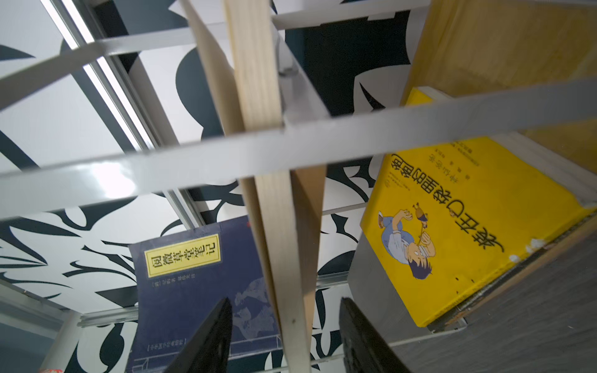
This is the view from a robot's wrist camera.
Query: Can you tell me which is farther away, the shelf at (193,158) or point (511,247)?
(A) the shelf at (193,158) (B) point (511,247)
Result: (B)
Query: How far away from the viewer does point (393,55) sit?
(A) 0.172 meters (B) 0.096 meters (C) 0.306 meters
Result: (C)
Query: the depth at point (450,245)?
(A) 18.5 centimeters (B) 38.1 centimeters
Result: (A)
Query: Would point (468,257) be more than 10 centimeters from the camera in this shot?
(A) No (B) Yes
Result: (B)
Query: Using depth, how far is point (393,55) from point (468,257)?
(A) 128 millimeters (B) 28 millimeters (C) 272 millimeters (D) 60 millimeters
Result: (C)
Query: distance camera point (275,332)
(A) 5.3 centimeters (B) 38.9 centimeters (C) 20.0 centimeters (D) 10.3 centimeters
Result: (C)
